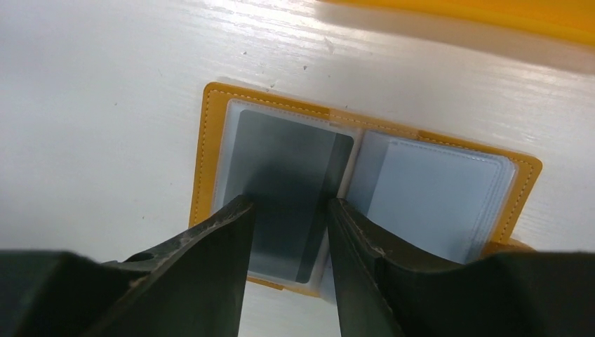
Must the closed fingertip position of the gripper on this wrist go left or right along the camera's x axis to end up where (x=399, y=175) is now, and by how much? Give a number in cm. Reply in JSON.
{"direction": "right", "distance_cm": 5.3}

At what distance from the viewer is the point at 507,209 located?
5.84 inches

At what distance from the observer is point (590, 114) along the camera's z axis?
0.434 feet

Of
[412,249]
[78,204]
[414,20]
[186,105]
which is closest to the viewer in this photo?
[412,249]

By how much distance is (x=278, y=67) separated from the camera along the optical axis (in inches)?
5.48

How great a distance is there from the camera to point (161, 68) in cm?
14.4

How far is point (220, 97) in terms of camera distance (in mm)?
145

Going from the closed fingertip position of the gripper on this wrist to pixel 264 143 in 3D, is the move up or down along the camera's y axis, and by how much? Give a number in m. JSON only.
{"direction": "up", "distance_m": 0.030}

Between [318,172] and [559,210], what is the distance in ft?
0.392

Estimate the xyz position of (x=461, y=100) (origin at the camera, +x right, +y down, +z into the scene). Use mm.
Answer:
(75, -30, 136)

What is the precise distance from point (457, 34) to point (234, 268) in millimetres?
130

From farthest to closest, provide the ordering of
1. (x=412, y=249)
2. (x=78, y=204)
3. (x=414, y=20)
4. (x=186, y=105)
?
1. (x=78, y=204)
2. (x=186, y=105)
3. (x=414, y=20)
4. (x=412, y=249)

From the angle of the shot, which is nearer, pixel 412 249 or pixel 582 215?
pixel 412 249

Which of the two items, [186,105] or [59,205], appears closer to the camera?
[186,105]

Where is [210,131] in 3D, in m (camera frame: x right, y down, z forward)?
(-0.042, -0.018, 0.151)

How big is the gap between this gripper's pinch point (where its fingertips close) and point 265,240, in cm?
2.8

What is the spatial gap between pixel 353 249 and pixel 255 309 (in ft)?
0.393

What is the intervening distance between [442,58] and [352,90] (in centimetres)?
4.1

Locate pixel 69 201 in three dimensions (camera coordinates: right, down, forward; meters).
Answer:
(-0.129, 0.019, 0.172)

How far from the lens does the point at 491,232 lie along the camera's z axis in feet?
0.501

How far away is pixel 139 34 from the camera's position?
0.461ft

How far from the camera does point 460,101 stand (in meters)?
0.136

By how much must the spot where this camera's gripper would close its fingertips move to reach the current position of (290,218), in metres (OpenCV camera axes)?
(0.000, 0.008, 0.008)

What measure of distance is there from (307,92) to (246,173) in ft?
0.164

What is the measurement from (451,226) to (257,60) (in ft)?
0.413

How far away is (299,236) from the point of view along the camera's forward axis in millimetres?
160

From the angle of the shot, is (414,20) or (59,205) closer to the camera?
(414,20)
